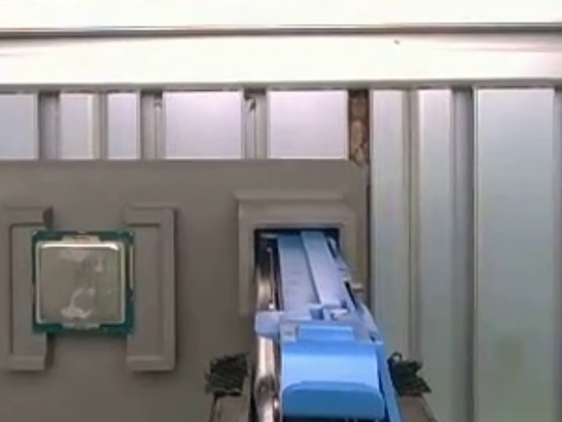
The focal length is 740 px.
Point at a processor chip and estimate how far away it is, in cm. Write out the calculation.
Position in the image: (79, 267)
Endpoints: (34, 282), (129, 282)
Size in pixels = 129 - 34 = 95 px
Actual size ≈ 3.4 cm
Depth = focal length * actual size / size in pixels = 740 * 3.4 / 95 = 26.5 cm
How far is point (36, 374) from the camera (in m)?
0.28
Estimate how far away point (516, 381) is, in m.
0.28
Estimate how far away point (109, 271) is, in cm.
26.3
